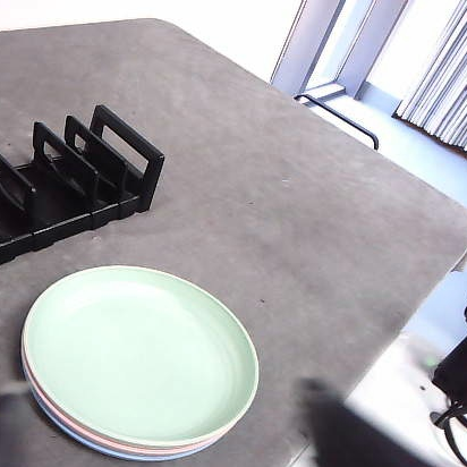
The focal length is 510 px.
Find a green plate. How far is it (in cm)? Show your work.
Position in the image: (141, 356)
Edges: (30, 311), (252, 400)
Size in pixels = √((252 − 30)² + (400 − 311)²) = 239 px
Actual size ≈ 20.6 cm
Distance from the camera = focal length × actual size ÷ size in pixels = 510 × 20.6 ÷ 239 = 44.0 cm
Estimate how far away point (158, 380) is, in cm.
45.8
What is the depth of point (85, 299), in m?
0.495
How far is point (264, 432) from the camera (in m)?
0.461
